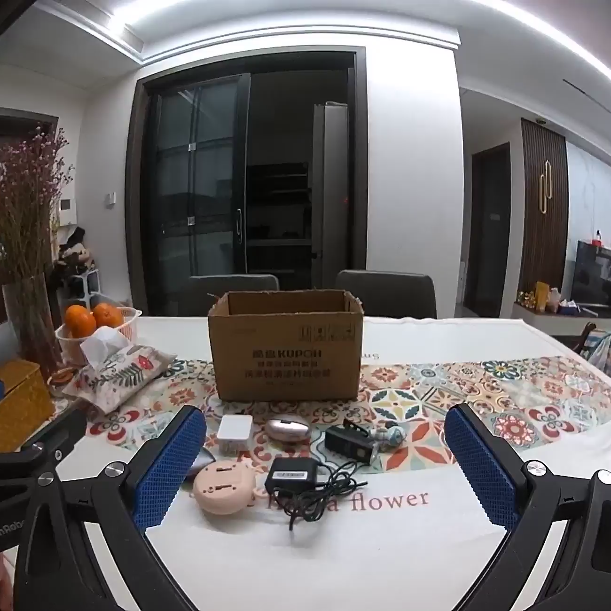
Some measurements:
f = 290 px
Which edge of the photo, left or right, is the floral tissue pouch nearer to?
left
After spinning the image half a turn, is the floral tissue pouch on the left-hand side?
no
